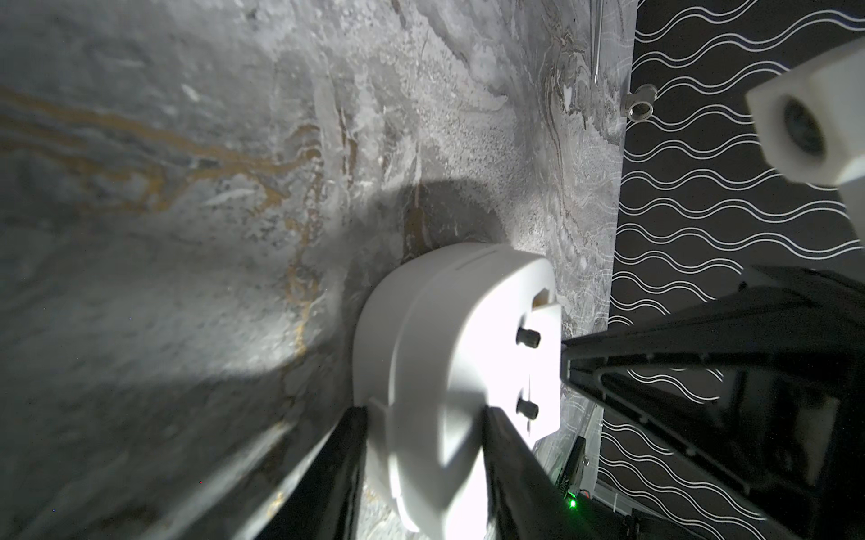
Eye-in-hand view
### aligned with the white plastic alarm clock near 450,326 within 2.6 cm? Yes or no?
no

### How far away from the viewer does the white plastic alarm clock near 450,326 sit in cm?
8.1 cm

